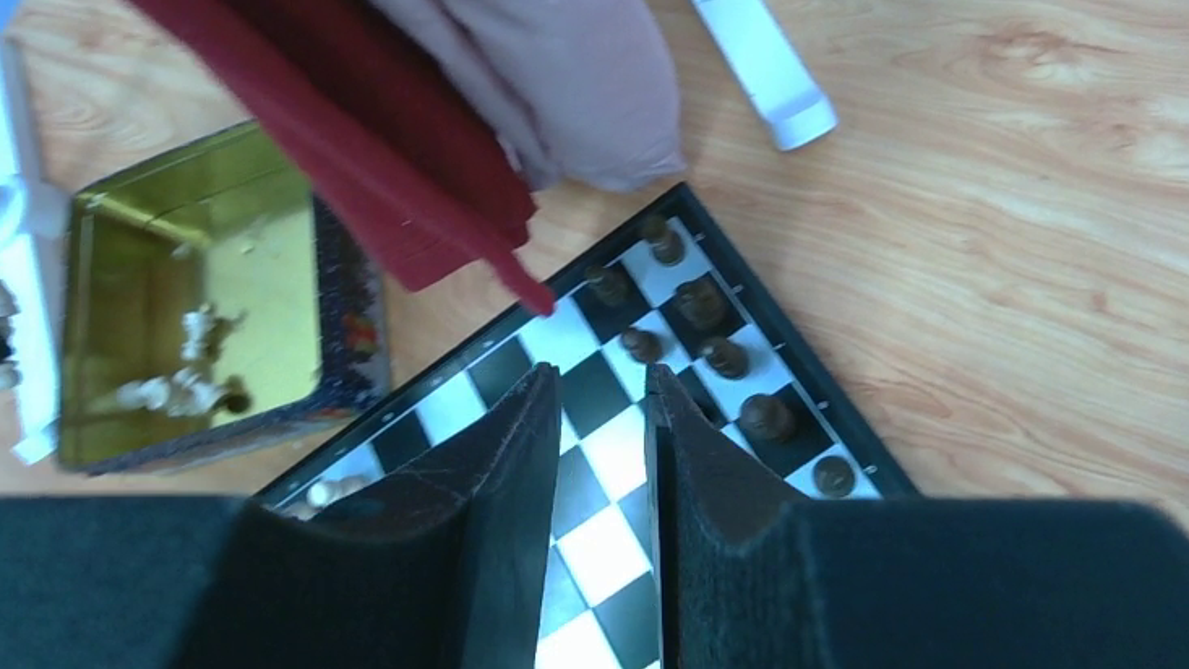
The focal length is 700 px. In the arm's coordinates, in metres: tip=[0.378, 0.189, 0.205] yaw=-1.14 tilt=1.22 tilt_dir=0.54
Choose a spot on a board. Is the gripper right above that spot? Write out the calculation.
Board: at (594, 642)
Going straight down, the gripper lands at: (730, 459)
Gap right in the picture ~ -0.060 m
Gap up in the picture ~ -0.076 m
Picture right, in the arm's axes = (cos(yaw), sin(yaw)) = (cos(-1.14), sin(-1.14)) = (0.418, -0.909)
Picture up, in the arm's axes = (-sin(yaw), cos(yaw)) = (0.909, 0.418)
Move = gap right * picture right + gap up * picture up = -0.060 * (0.418, -0.909) + (-0.076) * (0.909, 0.418) = (-0.094, 0.023) m
New position = tip + move = (0.378, 0.189) + (-0.094, 0.023) = (0.284, 0.212) m
Length of the move = sqrt((-0.094)**2 + 0.023**2) = 0.097 m
Lined up (within 0.02 m)? 0.097 >= 0.02, so no
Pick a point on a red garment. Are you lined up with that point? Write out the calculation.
Red garment: at (279, 17)
Going straight down, the gripper lands at: (730, 459)
Gap right in the picture ~ -0.077 m
Gap up in the picture ~ 0.091 m
Picture right, in the arm's axes = (cos(yaw), sin(yaw)) = (cos(-1.14), sin(-1.14)) = (0.418, -0.909)
Picture up, in the arm's axes = (-sin(yaw), cos(yaw)) = (0.909, 0.418)
Move = gap right * picture right + gap up * picture up = -0.077 * (0.418, -0.909) + 0.091 * (0.909, 0.418) = (0.051, 0.108) m
New position = tip + move = (0.378, 0.189) + (0.051, 0.108) = (0.429, 0.297) m
Length of the move = sqrt(0.051**2 + 0.108**2) = 0.119 m
Lined up (within 0.02 m)? 0.119 >= 0.02, so no
